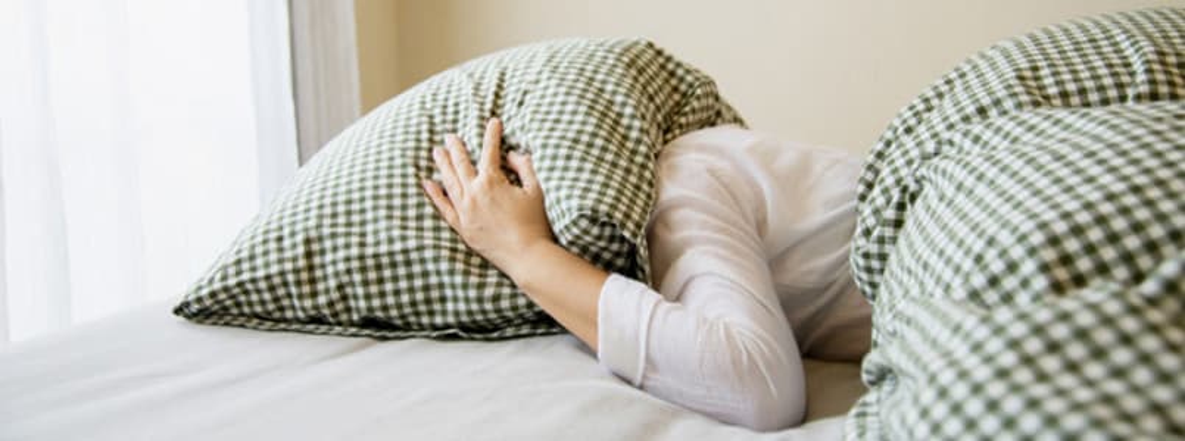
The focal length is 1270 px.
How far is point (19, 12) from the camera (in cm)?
171.5
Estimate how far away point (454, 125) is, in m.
1.353
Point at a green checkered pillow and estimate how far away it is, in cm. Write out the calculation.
Position in the image: (399, 234)
Edge pixels: (178, 313), (708, 80)
Span in the image = sqrt((708 - 178)**2 + (313 - 80)**2) = 579 px
True span ~ 58.0 cm
Distance = focal length * true span / span in the image = 1270 * 58.0 / 579 = 127.2 cm
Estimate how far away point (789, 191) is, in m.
1.318
